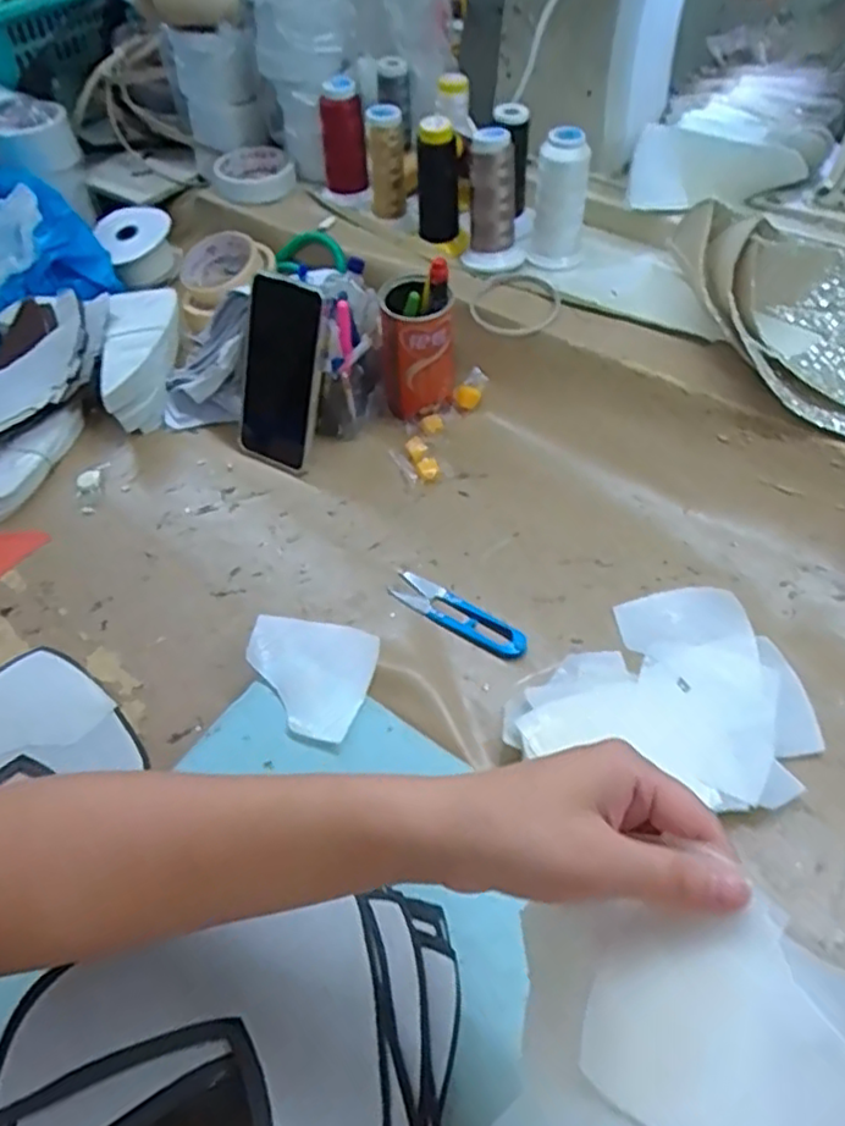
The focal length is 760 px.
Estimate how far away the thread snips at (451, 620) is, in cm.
58.8
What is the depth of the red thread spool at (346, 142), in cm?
82.2
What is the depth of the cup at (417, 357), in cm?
68.9
